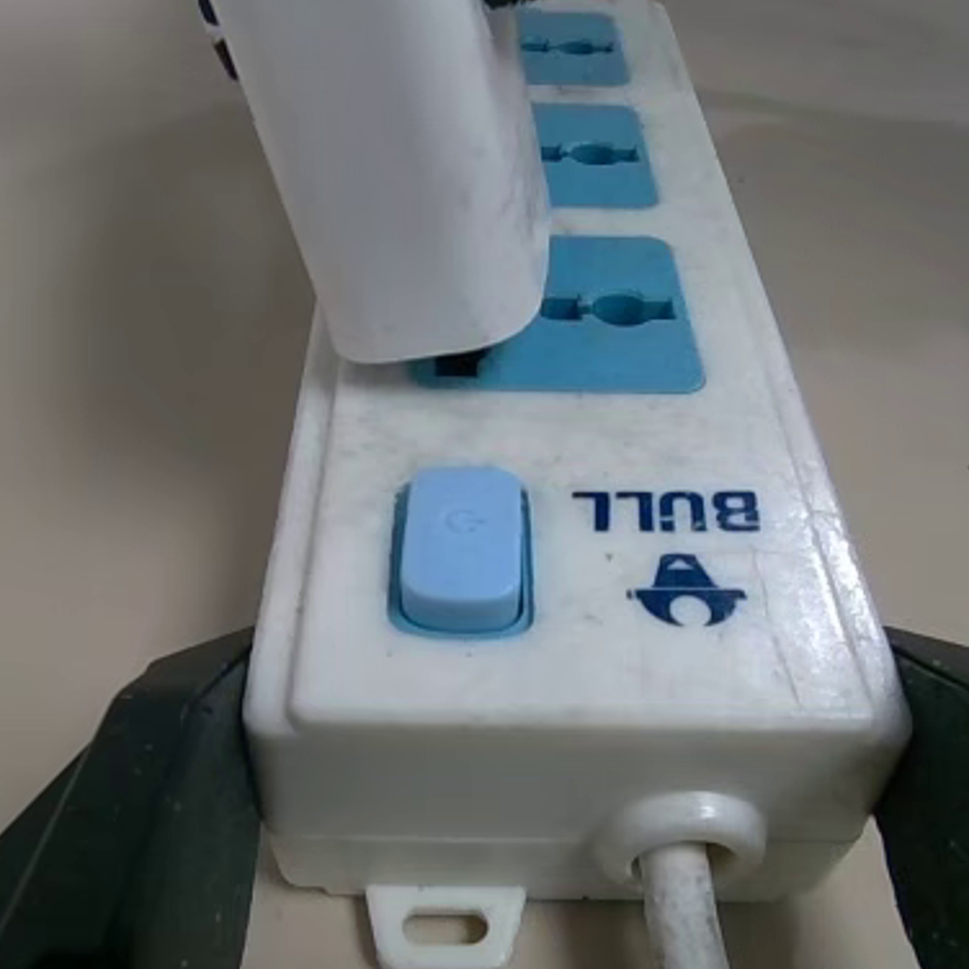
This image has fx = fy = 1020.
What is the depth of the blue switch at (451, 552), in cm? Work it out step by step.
Real span: about 1.2 cm
Edge pixels: (393, 552), (532, 552)
Apparent span = 532 - 393 = 139 px
Distance from the camera = focal length * real span / apparent span = 1020 * 1.2 / 139 = 8.8 cm
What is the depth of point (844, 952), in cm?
10.3
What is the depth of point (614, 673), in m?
0.086
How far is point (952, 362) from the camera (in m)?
0.171
